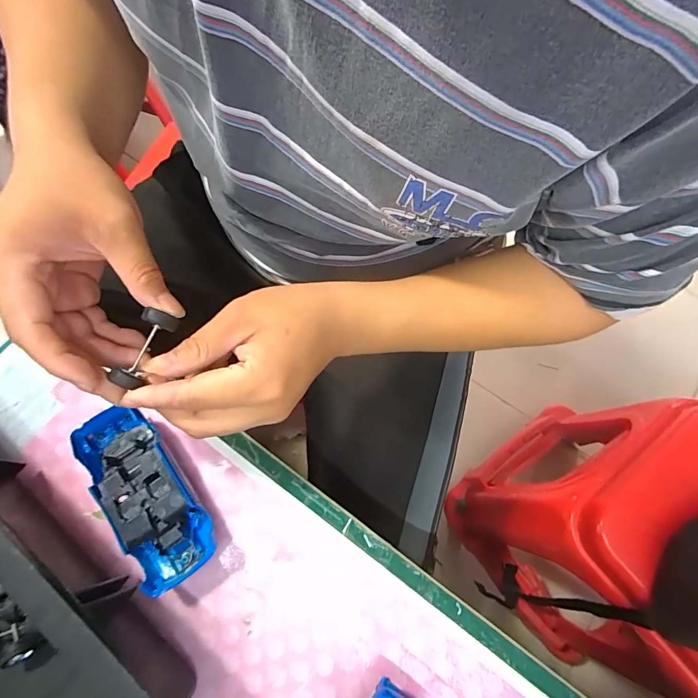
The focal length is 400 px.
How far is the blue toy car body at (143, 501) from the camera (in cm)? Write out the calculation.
Opposite edges: (101, 412), (187, 578)
Actual size ≈ 13.9 cm
Size in pixels = sqrt((187 - 101)^2 + (578 - 412)^2) = 187 px
Distance from the camera = focal length * actual size / size in pixels = 400 * 13.9 / 187 = 29.7 cm
